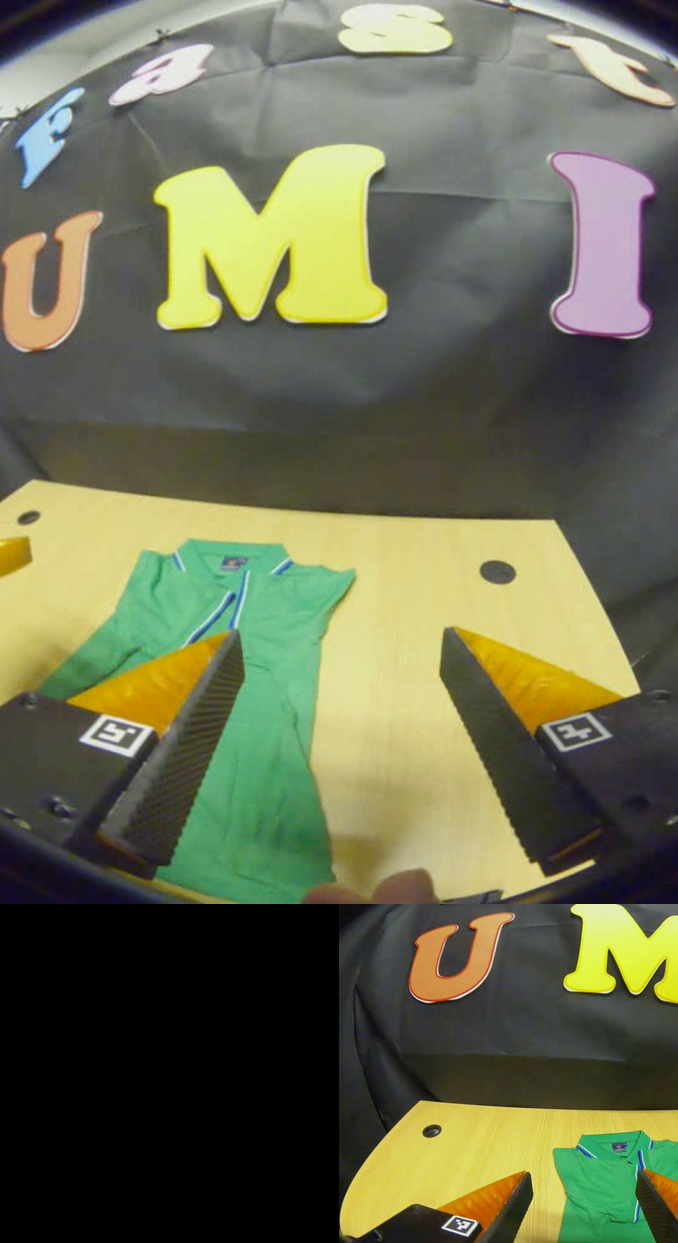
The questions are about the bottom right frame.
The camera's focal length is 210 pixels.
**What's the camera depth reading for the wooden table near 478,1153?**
~40.7 centimeters

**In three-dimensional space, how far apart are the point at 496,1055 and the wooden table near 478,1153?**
~24.7 centimeters

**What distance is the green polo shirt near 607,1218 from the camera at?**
~20.7 centimeters

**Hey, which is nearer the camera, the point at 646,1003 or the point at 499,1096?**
the point at 646,1003

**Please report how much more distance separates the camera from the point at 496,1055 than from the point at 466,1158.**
~9.3 centimeters

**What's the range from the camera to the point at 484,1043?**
~48.6 centimeters

